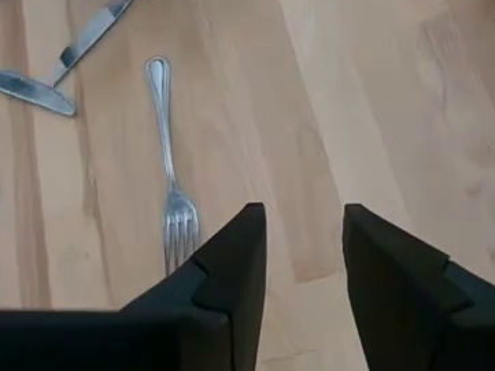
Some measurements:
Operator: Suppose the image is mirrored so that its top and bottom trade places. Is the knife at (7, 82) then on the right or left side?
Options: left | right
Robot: left
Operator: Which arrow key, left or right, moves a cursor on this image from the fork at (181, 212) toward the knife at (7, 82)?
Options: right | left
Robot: left
